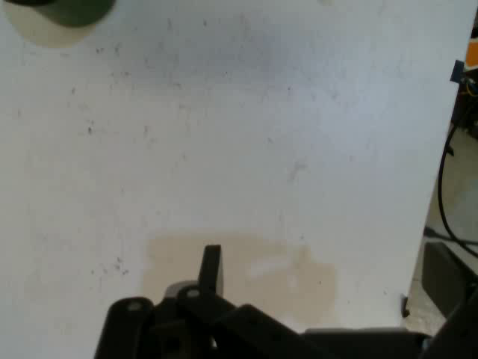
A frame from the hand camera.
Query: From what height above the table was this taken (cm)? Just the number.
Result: 39.6
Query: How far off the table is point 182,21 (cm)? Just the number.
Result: 0.0
